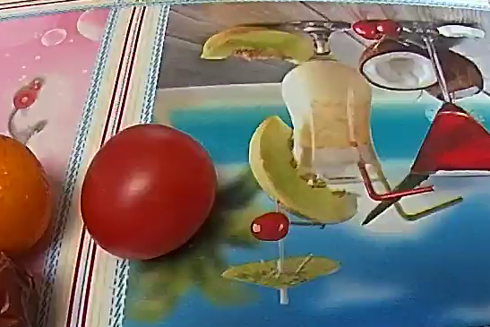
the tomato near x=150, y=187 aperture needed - 31 millimeters
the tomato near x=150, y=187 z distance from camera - 115 millimeters
